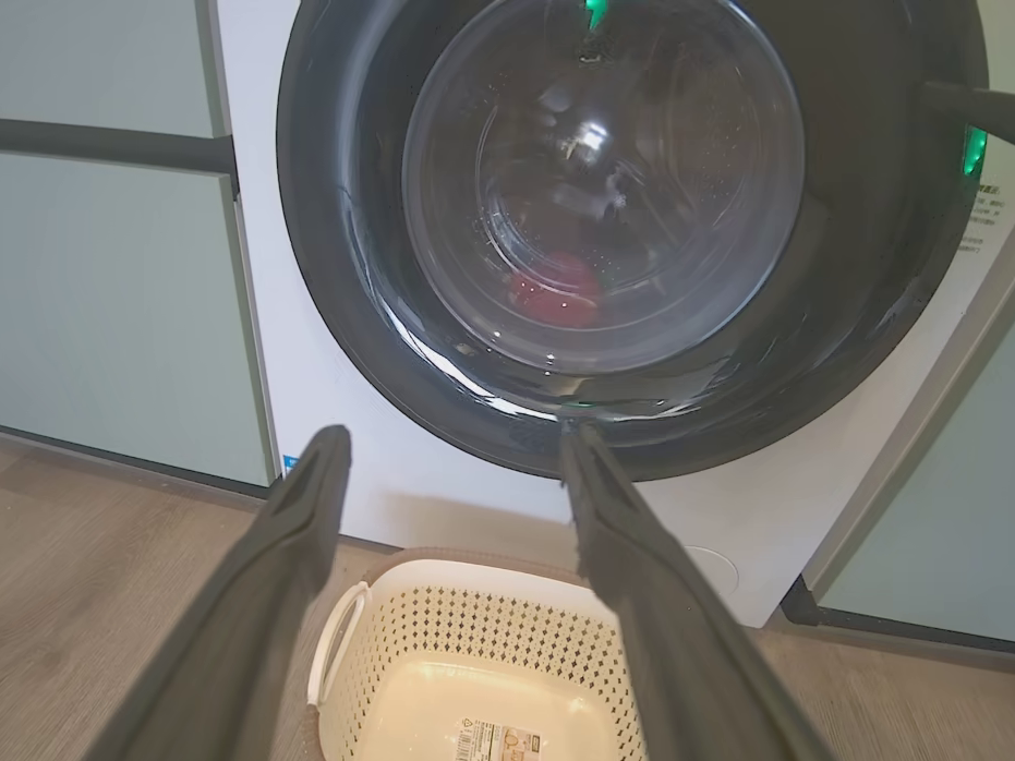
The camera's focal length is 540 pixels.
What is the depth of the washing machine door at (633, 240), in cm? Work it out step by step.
Real size ≈ 47.3 cm
Edge pixels: (293, 240), (958, 240)
Size in pixels = 958 − 293 = 665 px
Distance from the camera = focal length × real size / size in pixels = 540 × 47.3 / 665 = 38.4 cm
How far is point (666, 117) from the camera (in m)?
0.38
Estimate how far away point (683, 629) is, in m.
0.06
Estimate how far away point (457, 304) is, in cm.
49.4
